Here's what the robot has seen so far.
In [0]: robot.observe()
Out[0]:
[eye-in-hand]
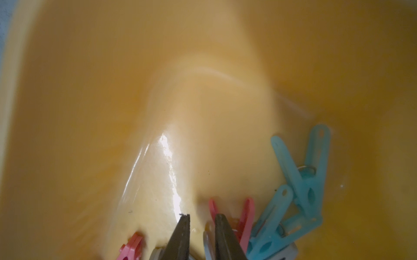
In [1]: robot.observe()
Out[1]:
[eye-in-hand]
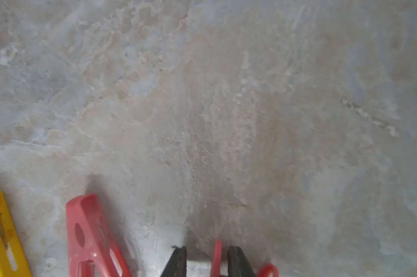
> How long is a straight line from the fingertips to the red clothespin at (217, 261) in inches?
0.2 inches
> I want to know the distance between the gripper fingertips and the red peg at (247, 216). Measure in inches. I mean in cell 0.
1.3 inches
